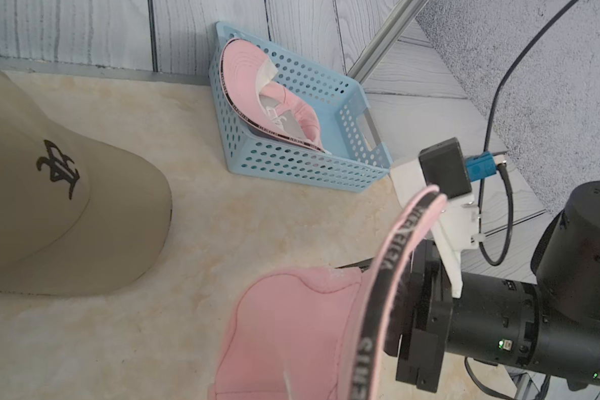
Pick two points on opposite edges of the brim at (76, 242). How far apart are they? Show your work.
Physical size ~ 16.2 cm
Opposite edges: (45, 294), (131, 153)
Size in pixels = sqrt((131 - 45)**2 + (294 - 153)**2) = 165 px
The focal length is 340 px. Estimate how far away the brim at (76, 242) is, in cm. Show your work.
Depth = focal length * physical size / size in pixels = 340 * 16.2 / 165 = 33.4 cm
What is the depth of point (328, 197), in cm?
59.3
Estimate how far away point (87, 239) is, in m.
0.32
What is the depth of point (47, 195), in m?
0.28
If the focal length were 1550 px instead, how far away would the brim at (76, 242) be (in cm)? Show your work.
Depth = focal length * physical size / size in pixels = 1550 * 16.2 / 165 = 152.2 cm
